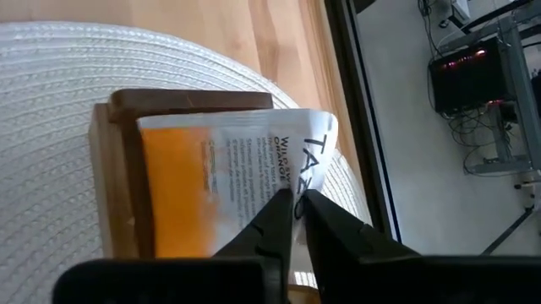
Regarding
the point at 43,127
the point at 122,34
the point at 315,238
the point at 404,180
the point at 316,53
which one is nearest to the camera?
the point at 315,238

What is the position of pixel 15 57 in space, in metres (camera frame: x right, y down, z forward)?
(-0.120, -0.044, 0.126)

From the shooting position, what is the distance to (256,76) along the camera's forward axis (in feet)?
0.681

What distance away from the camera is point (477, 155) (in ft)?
7.576

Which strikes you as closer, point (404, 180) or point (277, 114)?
point (277, 114)

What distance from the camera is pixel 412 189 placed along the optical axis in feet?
5.874

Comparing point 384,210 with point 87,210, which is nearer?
point 87,210

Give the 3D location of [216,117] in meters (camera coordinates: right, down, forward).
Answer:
(-0.022, -0.013, 0.104)

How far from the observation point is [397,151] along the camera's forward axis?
1756 millimetres

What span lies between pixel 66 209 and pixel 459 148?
8.927ft

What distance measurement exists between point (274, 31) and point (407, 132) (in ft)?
6.129

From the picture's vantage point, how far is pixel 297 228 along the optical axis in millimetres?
103

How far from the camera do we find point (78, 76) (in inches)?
5.50

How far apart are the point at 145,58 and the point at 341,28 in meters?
0.190

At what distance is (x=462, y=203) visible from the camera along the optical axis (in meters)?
2.175

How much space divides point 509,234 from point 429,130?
155.1 centimetres

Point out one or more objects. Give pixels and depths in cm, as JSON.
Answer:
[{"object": "white-orange tea sachet", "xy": [211, 176], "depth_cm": 10.5}]

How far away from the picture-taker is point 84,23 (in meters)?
0.145
